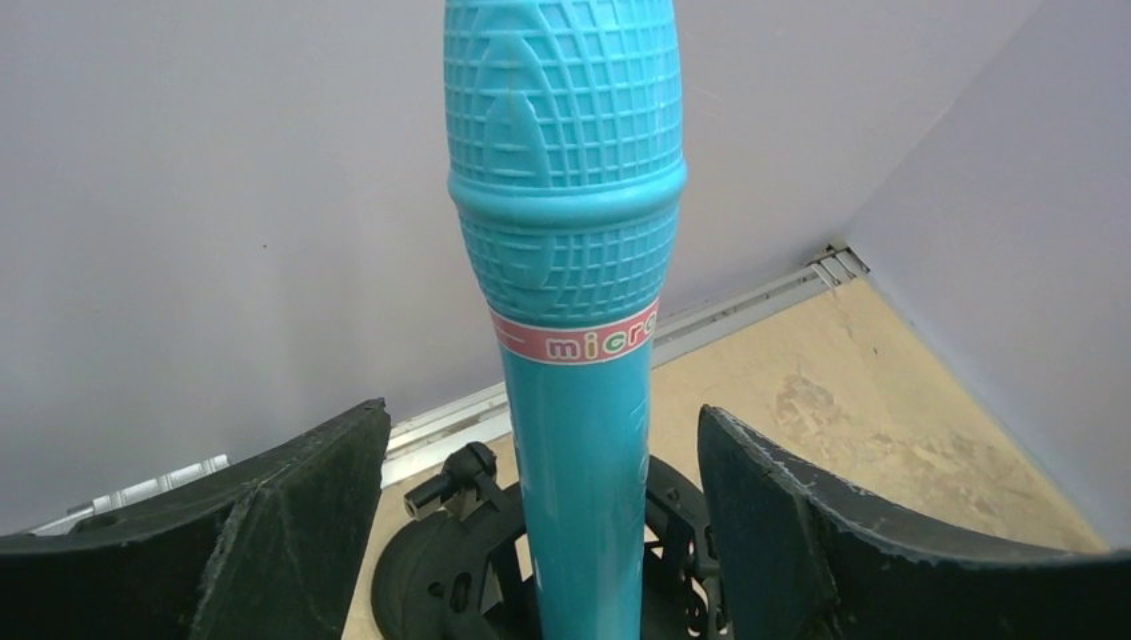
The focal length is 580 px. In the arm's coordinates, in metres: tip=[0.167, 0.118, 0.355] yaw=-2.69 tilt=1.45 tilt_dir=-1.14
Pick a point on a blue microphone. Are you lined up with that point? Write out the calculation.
Blue microphone: at (566, 267)
Going straight down, the gripper lands at: (543, 419)
Gap right in the picture: about -0.006 m (measured in the arm's xy plane; from this camera angle, the point appears right of the landing spot)
Gap up in the picture: about -0.001 m
Picture right, in the arm's axes = (cos(yaw), sin(yaw)) = (cos(-2.69), sin(-2.69)) = (-0.900, -0.436)
Picture up, in the arm's axes = (-sin(yaw), cos(yaw)) = (0.436, -0.900)
Move = gap right * picture right + gap up * picture up = -0.006 * (-0.900, -0.436) + (-0.001) * (0.436, -0.900) = (0.005, 0.004) m
Goal = tip + move = (0.167, 0.118) + (0.005, 0.004) = (0.172, 0.122) m
Distance to move = sqrt(0.005^2 + 0.004^2) = 0.006 m
Lined up (within 0.02 m)? 0.006 < 0.02, so yes
